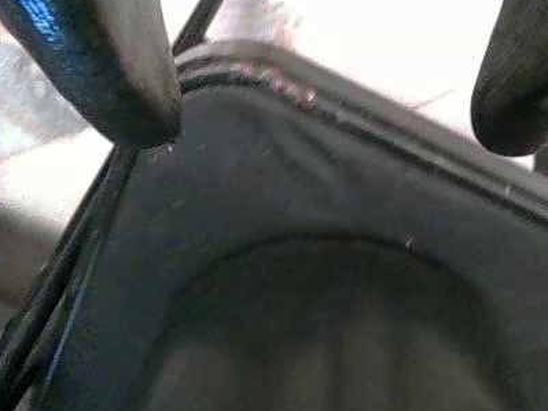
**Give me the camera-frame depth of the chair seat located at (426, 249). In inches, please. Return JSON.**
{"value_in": 12.2}

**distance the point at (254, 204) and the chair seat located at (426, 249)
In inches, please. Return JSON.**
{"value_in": 3.9}

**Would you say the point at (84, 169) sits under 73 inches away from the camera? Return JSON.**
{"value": true}

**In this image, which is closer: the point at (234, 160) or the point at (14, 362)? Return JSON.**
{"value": "point at (234, 160)"}

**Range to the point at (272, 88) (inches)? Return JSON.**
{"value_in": 10.8}

